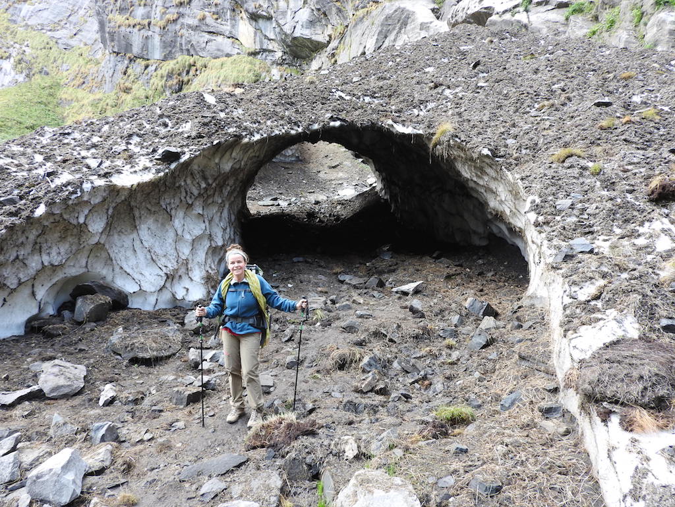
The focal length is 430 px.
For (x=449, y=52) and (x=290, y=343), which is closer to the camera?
(x=290, y=343)

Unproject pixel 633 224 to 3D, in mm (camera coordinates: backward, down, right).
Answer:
(-5695, -386, 3893)

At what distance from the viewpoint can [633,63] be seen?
34.2 feet

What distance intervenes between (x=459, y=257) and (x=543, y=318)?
16.8ft

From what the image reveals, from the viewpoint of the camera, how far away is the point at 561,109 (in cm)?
910

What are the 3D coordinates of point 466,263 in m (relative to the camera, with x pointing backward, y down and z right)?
(-10.59, 0.25, 3.15)

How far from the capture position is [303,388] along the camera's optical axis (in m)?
5.34

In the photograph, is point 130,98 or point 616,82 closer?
point 616,82

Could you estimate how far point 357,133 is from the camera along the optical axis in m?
11.4

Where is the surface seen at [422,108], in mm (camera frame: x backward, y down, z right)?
(-10734, -3591, 2102)

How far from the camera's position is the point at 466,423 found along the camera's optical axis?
4211 mm

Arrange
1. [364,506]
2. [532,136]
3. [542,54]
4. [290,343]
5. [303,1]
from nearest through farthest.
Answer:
[364,506], [290,343], [532,136], [542,54], [303,1]

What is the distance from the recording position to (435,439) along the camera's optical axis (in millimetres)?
3955

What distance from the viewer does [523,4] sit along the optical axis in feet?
58.1

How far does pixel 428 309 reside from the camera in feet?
25.5

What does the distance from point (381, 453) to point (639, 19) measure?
16098 millimetres

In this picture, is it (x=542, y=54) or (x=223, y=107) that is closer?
(x=223, y=107)

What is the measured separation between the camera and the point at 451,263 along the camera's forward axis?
35.3 feet

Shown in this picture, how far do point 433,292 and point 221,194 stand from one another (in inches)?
204

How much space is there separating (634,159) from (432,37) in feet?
33.6

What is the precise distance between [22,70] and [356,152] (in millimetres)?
43117

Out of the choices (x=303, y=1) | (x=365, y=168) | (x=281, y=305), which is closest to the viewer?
(x=281, y=305)

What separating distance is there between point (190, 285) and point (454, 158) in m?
6.24
